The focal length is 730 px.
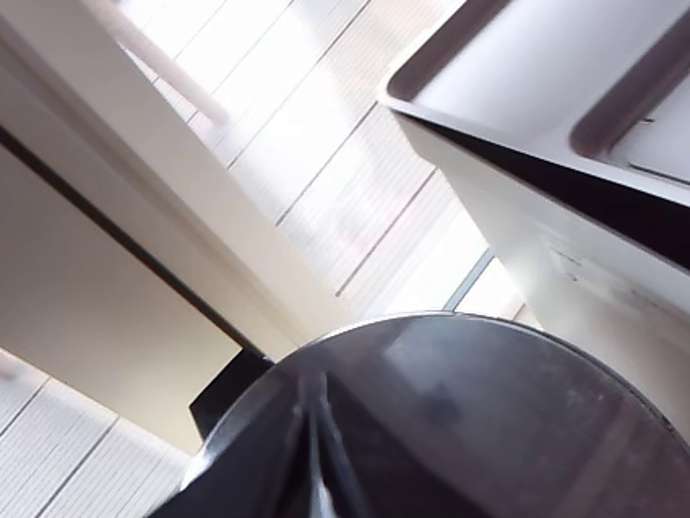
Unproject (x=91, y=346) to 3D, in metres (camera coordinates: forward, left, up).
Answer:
(0.508, 0.178, -0.062)

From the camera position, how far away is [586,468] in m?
0.351

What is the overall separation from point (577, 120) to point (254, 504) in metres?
0.397

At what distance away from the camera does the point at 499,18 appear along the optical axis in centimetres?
50.8

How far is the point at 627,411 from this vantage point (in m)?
0.357

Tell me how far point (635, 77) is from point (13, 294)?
1.308 feet

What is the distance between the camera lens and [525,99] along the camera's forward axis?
18.22 inches

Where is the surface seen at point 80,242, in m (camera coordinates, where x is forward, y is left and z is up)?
(0.469, 0.173, 0.011)

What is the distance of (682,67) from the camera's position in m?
0.431

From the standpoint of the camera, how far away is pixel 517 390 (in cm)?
38.2

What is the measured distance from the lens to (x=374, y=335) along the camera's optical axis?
43.2 centimetres

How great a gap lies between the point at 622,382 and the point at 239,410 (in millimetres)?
211

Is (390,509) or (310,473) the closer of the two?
(390,509)

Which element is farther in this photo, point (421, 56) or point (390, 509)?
point (421, 56)

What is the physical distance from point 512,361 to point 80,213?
0.278 m

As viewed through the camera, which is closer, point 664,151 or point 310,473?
point 310,473

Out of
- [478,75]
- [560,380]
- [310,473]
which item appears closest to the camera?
[310,473]

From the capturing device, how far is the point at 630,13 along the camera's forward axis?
46.3 cm

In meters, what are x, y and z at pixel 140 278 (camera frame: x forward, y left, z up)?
(0.514, 0.145, -0.014)

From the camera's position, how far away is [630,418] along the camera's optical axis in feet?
1.165

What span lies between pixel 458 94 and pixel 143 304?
0.868 ft

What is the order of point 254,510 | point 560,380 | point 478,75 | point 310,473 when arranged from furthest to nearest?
point 478,75
point 560,380
point 310,473
point 254,510
